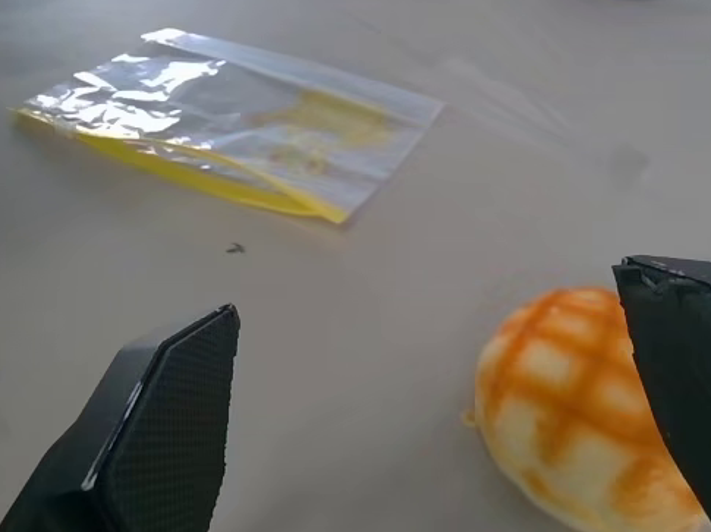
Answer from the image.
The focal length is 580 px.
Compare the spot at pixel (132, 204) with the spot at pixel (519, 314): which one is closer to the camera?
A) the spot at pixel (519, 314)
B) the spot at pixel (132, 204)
A
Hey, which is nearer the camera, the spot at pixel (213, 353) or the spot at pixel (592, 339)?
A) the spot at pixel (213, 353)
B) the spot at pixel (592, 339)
A
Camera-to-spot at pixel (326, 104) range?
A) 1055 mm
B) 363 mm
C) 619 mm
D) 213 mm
B
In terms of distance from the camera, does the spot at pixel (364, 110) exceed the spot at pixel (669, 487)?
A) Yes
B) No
A
